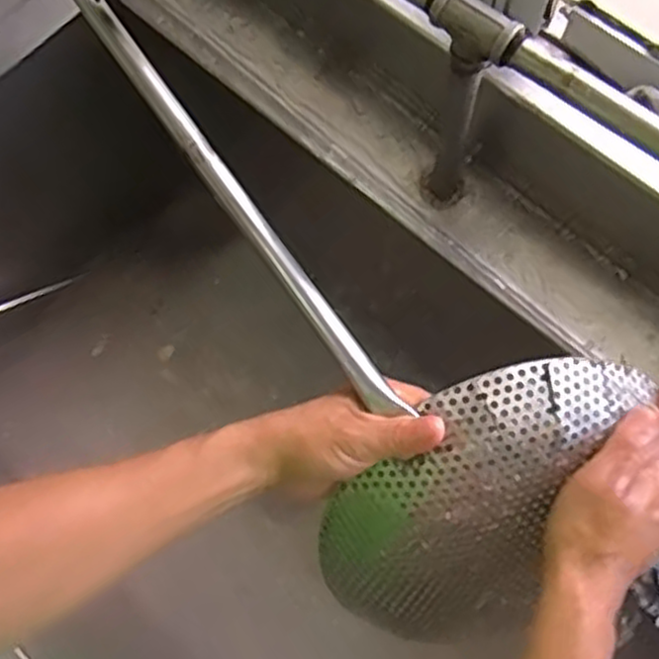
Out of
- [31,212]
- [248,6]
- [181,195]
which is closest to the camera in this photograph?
[248,6]

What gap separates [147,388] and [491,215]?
607 mm

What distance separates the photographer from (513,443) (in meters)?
0.462

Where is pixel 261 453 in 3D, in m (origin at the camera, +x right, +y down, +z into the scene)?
(-0.042, 0.079, 0.477)

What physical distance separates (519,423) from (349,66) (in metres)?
0.401

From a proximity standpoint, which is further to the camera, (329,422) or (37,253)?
(37,253)

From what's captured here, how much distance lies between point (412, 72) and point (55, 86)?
364 millimetres

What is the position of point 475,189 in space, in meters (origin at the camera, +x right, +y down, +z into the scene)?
(0.131, -0.125, 0.666)

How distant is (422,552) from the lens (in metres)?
0.494

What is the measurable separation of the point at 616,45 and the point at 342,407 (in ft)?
1.404

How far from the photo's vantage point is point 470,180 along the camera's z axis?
66.9cm

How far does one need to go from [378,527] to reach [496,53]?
0.316 meters

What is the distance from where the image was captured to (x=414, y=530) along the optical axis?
1.589ft

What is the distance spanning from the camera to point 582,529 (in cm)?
45.2

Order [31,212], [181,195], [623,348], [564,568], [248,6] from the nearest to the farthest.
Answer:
[564,568]
[623,348]
[248,6]
[31,212]
[181,195]

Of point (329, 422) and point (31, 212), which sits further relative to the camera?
point (31, 212)

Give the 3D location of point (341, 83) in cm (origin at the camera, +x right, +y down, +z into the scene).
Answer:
(1.3, -23.1, 70.5)

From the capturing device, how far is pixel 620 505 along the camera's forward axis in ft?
1.473

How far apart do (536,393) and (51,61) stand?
0.601 meters

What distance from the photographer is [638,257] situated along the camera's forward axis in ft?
2.052

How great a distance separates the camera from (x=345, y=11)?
70.6 centimetres

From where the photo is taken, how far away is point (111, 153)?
890mm

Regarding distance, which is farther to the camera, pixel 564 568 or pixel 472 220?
pixel 472 220
